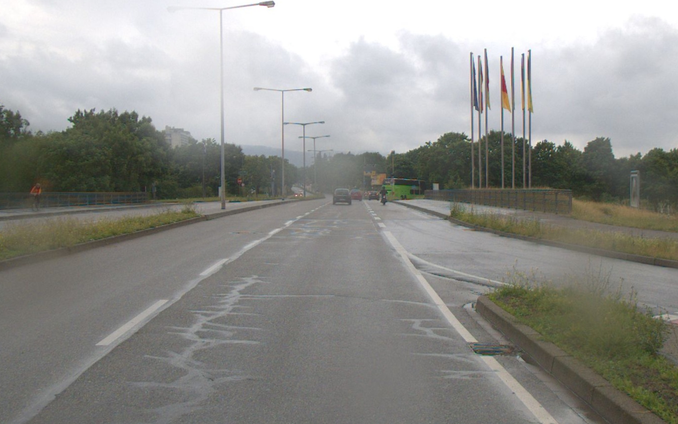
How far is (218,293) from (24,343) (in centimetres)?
367

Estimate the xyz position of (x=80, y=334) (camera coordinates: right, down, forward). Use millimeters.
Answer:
(-2558, 1158, 7988)

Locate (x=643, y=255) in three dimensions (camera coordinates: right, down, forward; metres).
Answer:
(6.88, 0.94, 18.18)

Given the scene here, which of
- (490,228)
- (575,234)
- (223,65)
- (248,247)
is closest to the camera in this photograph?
(248,247)

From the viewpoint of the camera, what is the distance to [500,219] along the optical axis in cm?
2867

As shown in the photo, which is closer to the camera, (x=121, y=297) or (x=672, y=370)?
(x=672, y=370)

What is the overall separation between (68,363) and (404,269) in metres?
8.54

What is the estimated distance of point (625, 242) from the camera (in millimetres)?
20181

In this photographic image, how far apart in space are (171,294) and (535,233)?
16046 mm

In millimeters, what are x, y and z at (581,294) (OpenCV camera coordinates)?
(2780, 902, 9220)

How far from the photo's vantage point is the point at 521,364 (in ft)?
23.0

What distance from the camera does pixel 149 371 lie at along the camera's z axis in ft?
21.9

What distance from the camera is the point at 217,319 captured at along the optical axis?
8.93 meters

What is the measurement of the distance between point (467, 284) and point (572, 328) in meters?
4.77

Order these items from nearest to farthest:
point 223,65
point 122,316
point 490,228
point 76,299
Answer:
point 122,316 → point 76,299 → point 490,228 → point 223,65

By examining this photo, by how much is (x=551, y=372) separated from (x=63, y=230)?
1305 cm

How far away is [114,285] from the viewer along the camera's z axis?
11.7 meters

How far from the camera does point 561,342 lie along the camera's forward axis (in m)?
7.23

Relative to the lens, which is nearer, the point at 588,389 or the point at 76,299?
the point at 588,389

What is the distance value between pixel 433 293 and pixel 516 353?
13.0 ft

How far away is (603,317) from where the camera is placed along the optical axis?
24.1 feet

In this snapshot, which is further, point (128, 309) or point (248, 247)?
point (248, 247)

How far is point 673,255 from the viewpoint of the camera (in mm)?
17943
